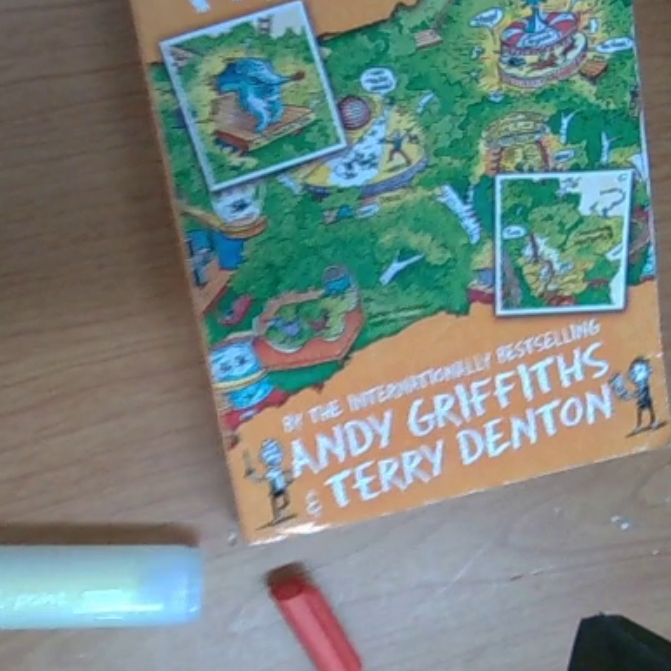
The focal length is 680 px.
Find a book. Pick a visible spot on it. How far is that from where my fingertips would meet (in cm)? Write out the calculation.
Where the fingertips would meet: pixel (259, 657), depth ≈ 9.5 cm
Book: pixel (400, 235), depth ≈ 18.3 cm
Ahead = object depth − fingertip depth = 18.3 − 9.5 = 8.8 cm
Right of the fingertips ≈ 3.9 cm
Down from the fingertips ≈ -8.2 cm
Total distance = √(ahead² + right² + down²) = √(8.8² + 3.9² + (-8.2)²) = 12.6 cm
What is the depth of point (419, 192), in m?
0.182
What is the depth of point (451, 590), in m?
0.224
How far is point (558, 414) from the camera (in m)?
0.194
